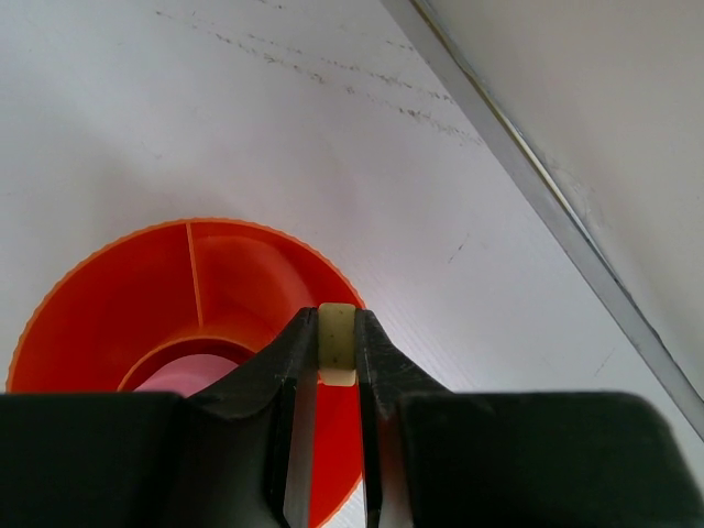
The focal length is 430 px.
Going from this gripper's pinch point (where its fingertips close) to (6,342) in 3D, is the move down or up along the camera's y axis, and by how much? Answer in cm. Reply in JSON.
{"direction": "down", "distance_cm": 2.5}

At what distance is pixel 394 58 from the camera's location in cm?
28.7

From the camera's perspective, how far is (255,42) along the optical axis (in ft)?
0.875

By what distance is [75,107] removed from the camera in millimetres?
245

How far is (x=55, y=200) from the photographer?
0.244m

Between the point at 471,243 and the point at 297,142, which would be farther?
the point at 471,243

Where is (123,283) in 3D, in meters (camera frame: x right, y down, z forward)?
(-0.107, 0.006, 0.197)

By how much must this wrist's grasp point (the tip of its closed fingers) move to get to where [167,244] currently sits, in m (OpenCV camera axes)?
(-0.080, -0.028, 0.046)

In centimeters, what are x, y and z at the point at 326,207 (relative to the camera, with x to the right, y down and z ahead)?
(-1.9, -4.0, 27.8)

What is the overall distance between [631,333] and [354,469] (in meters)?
0.276

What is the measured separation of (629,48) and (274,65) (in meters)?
0.198

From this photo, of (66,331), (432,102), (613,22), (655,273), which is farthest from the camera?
(655,273)

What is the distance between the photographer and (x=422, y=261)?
0.293 m

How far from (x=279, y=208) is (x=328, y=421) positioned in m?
0.137

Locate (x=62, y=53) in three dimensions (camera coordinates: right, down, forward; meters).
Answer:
(-0.168, -0.124, 0.243)

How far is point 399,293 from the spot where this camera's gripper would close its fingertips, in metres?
0.145

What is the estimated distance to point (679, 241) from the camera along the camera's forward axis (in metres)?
0.277

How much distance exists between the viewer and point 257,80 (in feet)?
0.878

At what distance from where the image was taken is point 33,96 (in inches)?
9.48

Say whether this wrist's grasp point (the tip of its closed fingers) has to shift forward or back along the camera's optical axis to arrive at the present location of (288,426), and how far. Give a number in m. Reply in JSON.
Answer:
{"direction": "back", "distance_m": 0.073}

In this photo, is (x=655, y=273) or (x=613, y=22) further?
(x=655, y=273)

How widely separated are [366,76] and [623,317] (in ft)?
0.888

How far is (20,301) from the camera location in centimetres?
24.1

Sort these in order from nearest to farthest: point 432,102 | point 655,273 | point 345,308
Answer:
point 345,308
point 432,102
point 655,273

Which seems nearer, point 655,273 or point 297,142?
point 297,142

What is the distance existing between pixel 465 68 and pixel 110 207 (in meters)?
0.256

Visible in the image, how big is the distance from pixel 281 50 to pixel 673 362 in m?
0.392
